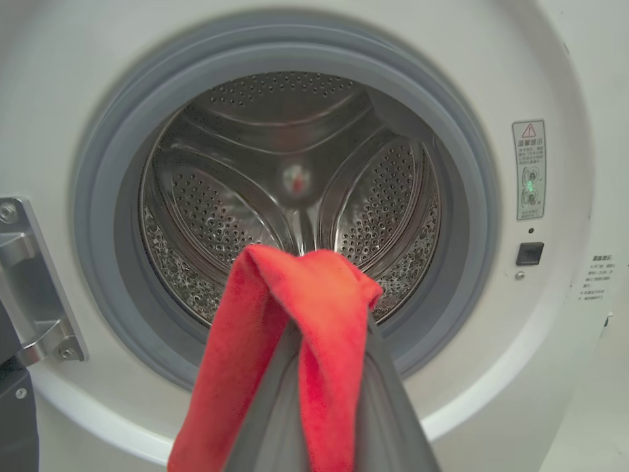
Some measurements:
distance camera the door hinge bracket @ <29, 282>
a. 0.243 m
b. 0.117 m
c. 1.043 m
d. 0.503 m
a
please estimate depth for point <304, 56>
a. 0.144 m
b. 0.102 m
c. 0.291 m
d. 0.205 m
d
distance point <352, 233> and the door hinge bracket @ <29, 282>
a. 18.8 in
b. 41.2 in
a
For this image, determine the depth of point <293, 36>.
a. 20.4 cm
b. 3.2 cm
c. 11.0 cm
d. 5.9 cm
a
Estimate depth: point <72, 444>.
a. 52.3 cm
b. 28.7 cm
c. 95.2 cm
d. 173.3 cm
b
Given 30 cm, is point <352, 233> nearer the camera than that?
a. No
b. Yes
a
